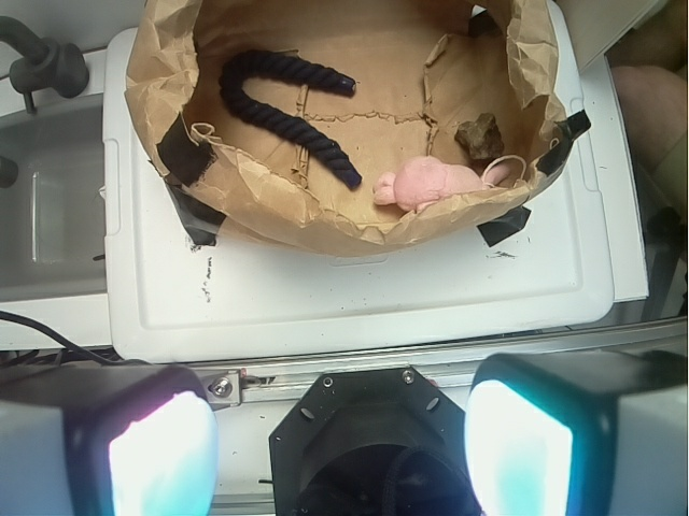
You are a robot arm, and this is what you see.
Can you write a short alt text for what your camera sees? An open brown paper bag holding a dark rope, a pink toy and a small brown lump, seen from above between the two glowing jaws of a gripper.
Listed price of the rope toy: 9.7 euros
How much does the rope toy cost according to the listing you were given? 9.7 euros
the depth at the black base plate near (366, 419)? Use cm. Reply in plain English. That's 23.0 cm.
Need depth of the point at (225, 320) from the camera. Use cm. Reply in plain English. Looks like 28.6 cm.
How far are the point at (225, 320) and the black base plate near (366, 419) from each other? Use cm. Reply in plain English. roughly 13.4 cm
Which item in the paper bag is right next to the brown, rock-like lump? The pink soft-looking toy is next to the brown lump.
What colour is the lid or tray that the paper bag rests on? It is white.
